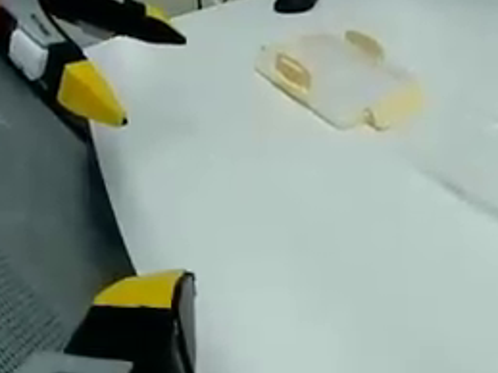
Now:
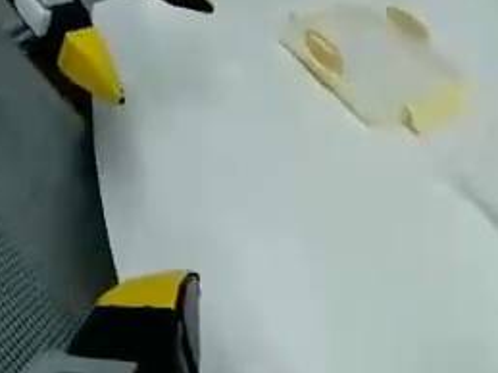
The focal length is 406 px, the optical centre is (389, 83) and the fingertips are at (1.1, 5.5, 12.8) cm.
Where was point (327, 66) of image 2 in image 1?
[297, 83]
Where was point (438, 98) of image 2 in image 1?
[399, 100]
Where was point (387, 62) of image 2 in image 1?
[350, 75]
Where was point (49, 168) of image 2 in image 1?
[61, 187]
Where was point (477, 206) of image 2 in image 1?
[444, 186]
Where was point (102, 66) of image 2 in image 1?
[102, 92]
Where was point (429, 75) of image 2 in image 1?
[389, 82]
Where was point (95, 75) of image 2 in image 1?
[95, 102]
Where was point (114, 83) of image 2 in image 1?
[115, 106]
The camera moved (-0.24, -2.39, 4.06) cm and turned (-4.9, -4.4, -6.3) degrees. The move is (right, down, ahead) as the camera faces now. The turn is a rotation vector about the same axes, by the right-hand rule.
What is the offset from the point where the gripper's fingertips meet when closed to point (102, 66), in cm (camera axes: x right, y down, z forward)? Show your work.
Match in image 1: (102, 92)
Lens distortion: noticeable, but triangulation still works here
With the camera's turn undone = (102, 92) rotated by (4.9, 4.4, 6.3) degrees = (148, 29)
Shift in x = 148 - 102 = 46 px
Pixels from centre = 148 - 389 = -241 px
Depth = (focal length * move right - pixels from centre * move ahead) / shift = (406 * (-0.24) - (-241) * 4.06) / 46 = (-97.44 - (-978.46)) / 46 = 881.02 / 46 = 19.2 cm
Right of the camera: about -16.5 cm
Down from the camera: about -1.0 cm
From the fingertips = (right, down, depth) - fingertips = (-16.5, -1.0, 19.2) - (1.1, 5.5, 12.8) = (-17.6, -6.5, 6.4) cm
Would closing now pinch that exact spot? no
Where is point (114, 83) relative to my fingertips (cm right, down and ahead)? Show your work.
Match in image 1: (115, 106)
Lens distortion: too large to triangulate
Depth by eye: about 19.2 cm
Right of the camera: about -15.5 cm
Down from the camera: about 0.0 cm
From the fingertips = (right, down, depth) - fingertips = (-15.5, 0.0, 19.2) - (1.1, 5.5, 12.8) = (-16.6, -5.5, 6.4) cm
Would closing now pinch that exact spot? no
